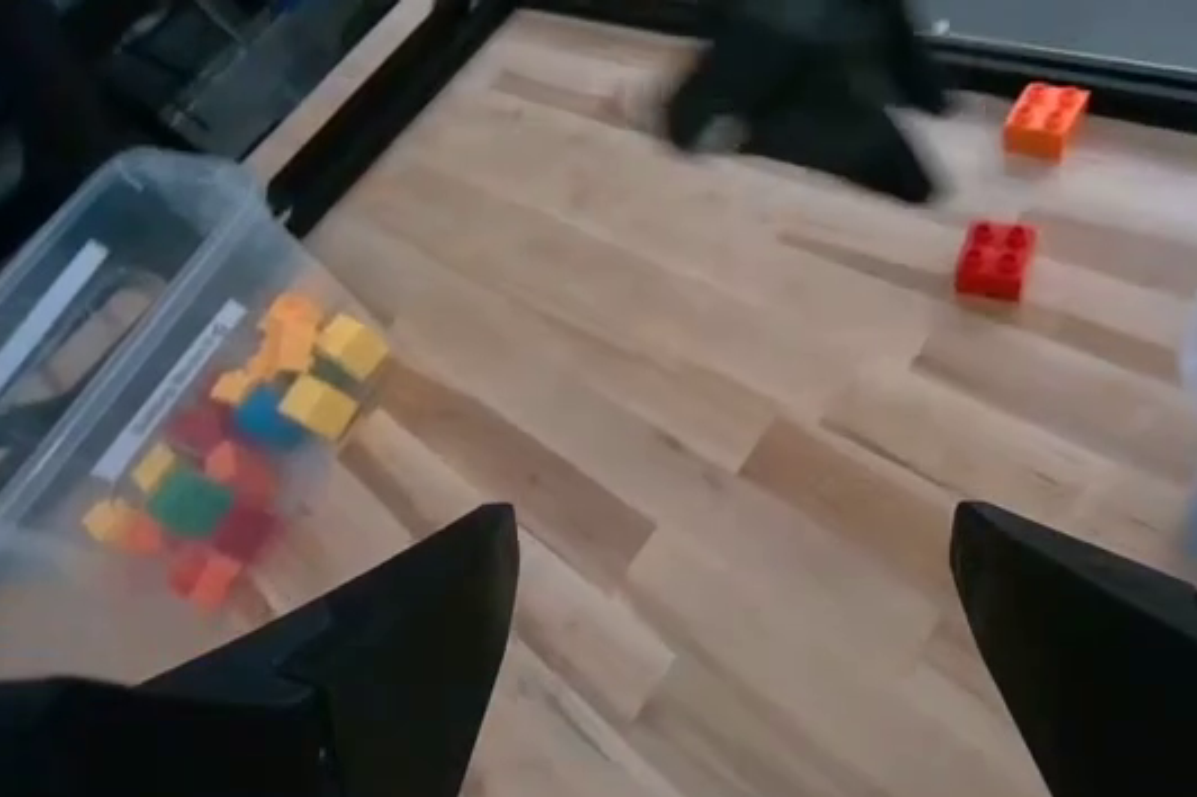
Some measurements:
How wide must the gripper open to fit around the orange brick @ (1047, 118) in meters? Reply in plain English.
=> Around 0.033m across.
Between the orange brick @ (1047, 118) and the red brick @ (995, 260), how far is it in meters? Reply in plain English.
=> Straight line: 0.092m.
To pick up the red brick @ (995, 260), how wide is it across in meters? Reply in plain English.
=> It's about 0.033m across.
